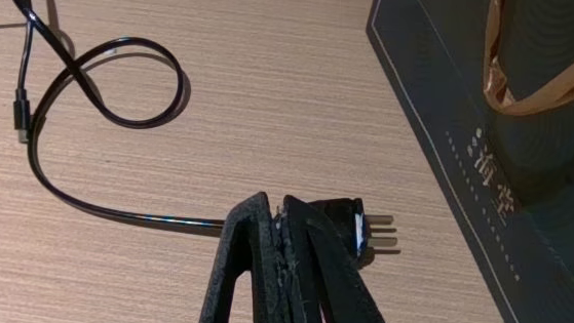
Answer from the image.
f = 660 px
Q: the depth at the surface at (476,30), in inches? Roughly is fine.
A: 12 inches
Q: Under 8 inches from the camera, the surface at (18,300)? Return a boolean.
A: false
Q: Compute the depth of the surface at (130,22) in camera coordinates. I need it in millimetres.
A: 412 millimetres
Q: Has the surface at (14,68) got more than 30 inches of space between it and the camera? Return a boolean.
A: false
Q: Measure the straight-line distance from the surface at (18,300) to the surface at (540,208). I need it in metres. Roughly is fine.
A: 0.22 metres
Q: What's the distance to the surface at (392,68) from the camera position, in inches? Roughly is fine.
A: 15 inches
